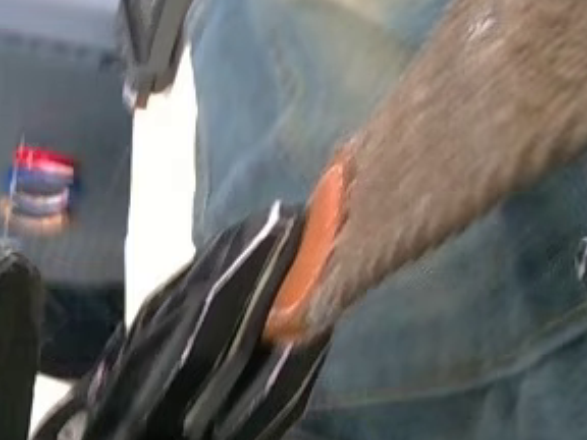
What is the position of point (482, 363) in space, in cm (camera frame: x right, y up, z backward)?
(4.4, -3.4, -18.7)

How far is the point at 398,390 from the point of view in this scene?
0.715 ft

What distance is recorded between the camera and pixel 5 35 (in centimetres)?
82.5

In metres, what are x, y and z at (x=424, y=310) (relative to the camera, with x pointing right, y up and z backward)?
(0.034, -0.023, -0.206)

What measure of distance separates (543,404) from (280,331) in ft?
0.19

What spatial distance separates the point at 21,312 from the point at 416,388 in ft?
0.46

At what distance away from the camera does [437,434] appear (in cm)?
20.3

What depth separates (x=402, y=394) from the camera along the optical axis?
0.22 metres

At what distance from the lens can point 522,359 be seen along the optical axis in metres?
0.17

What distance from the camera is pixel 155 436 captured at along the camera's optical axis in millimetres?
163

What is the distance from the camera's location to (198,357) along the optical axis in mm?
156

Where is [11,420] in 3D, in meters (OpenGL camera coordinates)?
(-0.031, -0.022, -0.084)

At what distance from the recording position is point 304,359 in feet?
0.53

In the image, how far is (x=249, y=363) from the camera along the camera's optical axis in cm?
16.0
